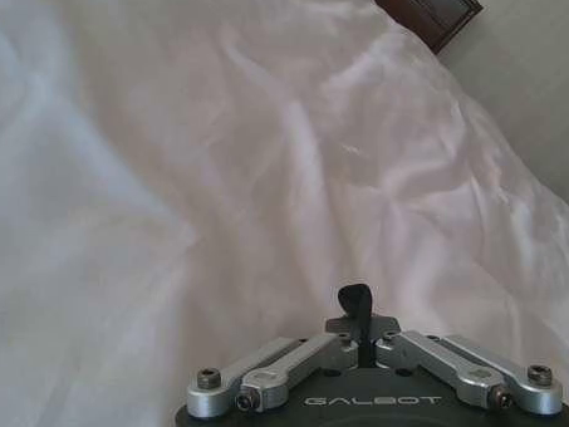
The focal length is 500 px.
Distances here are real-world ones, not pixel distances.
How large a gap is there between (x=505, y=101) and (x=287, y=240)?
332.8 centimetres

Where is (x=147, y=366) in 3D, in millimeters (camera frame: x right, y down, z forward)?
(-39, 44, 147)

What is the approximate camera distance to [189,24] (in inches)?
11.90

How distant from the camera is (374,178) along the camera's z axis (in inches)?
16.54

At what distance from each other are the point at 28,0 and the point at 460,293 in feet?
0.922

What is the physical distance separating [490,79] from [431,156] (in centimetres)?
291.9

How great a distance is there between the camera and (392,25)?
45.97 inches

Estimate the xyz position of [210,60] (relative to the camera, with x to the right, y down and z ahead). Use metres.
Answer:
(-0.043, -0.091, 0.299)

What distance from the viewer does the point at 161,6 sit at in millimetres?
283

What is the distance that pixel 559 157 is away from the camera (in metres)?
3.199

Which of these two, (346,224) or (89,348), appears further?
(346,224)

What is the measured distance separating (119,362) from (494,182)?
724 millimetres

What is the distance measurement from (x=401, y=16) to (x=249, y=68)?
261.8cm

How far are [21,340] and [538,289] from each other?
512mm

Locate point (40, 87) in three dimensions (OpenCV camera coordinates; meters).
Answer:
(-0.085, -0.044, 0.181)

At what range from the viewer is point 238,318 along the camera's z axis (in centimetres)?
18.7

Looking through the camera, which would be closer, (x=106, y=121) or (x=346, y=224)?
(x=106, y=121)

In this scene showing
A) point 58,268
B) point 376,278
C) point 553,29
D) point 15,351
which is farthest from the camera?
point 553,29

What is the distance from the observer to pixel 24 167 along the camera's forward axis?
0.528 feet

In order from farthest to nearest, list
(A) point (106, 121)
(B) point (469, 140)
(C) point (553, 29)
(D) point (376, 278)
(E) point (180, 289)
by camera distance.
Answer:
(C) point (553, 29) → (B) point (469, 140) → (D) point (376, 278) → (A) point (106, 121) → (E) point (180, 289)

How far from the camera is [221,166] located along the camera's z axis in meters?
0.240

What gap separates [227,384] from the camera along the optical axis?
128mm

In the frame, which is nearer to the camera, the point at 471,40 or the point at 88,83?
the point at 88,83
